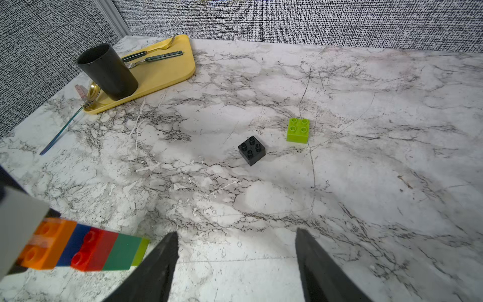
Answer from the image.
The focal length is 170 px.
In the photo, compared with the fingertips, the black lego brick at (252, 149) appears higher.
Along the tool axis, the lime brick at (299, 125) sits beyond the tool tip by 196 mm.
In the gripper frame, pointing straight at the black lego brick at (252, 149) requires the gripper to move down.
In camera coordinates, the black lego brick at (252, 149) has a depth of 268 mm.
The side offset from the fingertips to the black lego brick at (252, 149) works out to 24 mm to the right.
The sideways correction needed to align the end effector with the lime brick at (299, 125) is 101 mm to the right.
